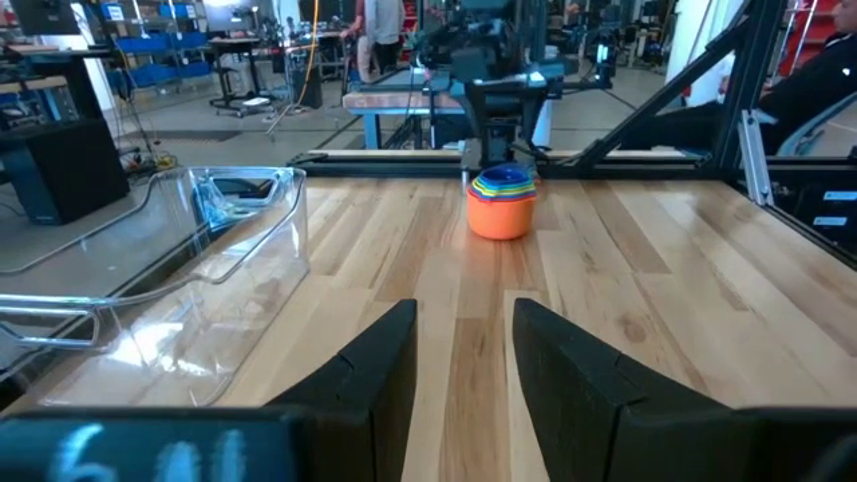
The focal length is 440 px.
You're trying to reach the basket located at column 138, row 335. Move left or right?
left
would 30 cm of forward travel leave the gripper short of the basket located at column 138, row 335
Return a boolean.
false
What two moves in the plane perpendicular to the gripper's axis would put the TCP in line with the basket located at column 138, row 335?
left 21.8 cm / down 10.9 cm
